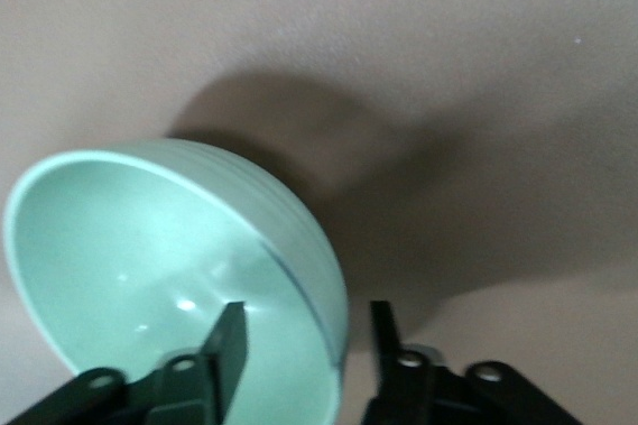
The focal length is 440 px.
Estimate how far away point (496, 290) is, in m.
0.165
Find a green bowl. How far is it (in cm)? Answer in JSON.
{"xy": [133, 239], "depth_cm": 18.3}
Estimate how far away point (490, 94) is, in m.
0.137
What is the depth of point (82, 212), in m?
0.167
